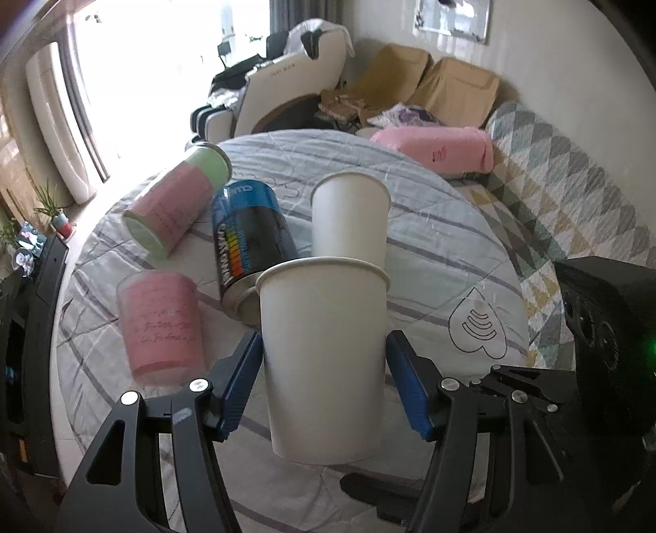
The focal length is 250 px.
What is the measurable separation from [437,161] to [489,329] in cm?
80.5

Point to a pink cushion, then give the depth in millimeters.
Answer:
[438, 147], 756 millimeters

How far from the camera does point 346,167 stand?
319 millimetres

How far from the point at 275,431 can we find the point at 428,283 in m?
0.171

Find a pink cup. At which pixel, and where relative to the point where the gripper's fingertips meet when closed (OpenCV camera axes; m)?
[160,328], offset (-0.099, 0.001, -0.002)

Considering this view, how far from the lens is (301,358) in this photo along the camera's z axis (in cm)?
9.4

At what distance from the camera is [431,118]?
103.5 cm

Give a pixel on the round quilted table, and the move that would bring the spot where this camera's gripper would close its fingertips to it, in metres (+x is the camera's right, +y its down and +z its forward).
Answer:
[443,254], offset (0.119, -0.050, 0.098)

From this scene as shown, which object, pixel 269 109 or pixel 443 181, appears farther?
pixel 269 109

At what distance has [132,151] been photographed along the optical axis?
6.582ft

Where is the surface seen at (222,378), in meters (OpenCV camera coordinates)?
(-0.035, 0.038, 0.078)

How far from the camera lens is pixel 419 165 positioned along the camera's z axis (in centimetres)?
33.4

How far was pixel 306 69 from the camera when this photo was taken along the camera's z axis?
1.296 metres

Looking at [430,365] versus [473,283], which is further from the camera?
[473,283]

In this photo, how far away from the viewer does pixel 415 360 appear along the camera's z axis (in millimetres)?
87

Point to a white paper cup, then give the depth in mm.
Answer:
(324, 361), 93 mm

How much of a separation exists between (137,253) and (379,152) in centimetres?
35.4

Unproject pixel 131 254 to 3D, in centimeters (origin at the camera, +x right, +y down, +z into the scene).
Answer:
(-21.5, -1.8, 22.6)

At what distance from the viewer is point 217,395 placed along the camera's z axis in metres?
0.070

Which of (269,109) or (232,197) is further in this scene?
(269,109)

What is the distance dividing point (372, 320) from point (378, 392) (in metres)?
0.034
